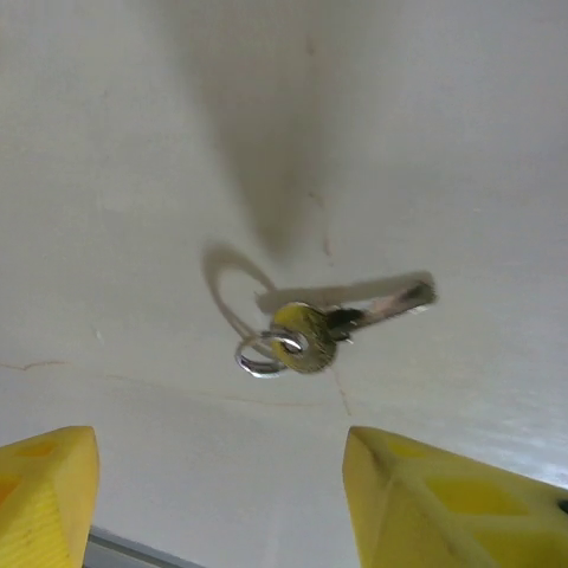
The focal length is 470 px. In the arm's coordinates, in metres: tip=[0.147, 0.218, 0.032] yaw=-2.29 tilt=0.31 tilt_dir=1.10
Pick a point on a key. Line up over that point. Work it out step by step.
Key: at (312, 337)
Going straight down, the gripper lands at: (250, 376)
Offset right in the picture ≈ 0.013 m
Offset up in the picture ≈ 0.018 m
Picture right, in the arm's axes = (cos(yaw), sin(yaw)) = (cos(-2.29), sin(-2.29)) = (-0.659, -0.752)
Picture up, in the arm's axes = (-sin(yaw), cos(yaw)) = (0.752, -0.659)
Move = offset right × picture right + offset up × picture up = 0.013 × (-0.659, -0.752) + 0.018 × (0.752, -0.659) = (0.005, -0.022) m
New position = tip + move = (0.147, 0.218) + (0.005, -0.022) = (0.152, 0.196) m
Length of the move = √(0.005² + (-0.022)²) = 0.023 m
Lined up before moving (within 0.02 m)? 0.023 ≥ 0.02, so no
